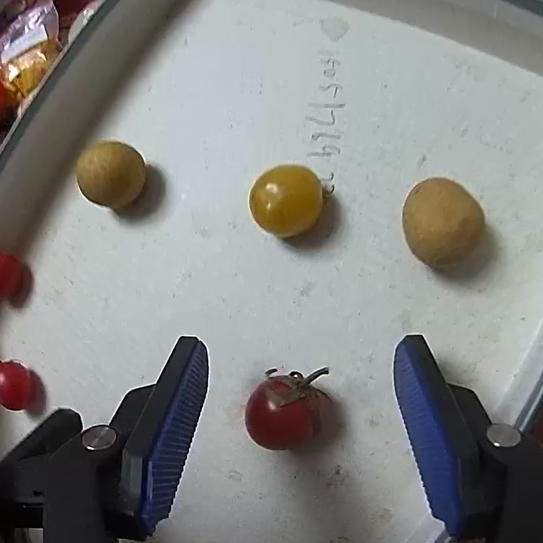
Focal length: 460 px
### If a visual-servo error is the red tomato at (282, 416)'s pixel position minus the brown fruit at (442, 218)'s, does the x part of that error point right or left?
Left.

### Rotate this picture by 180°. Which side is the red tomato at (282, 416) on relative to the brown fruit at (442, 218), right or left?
Right.

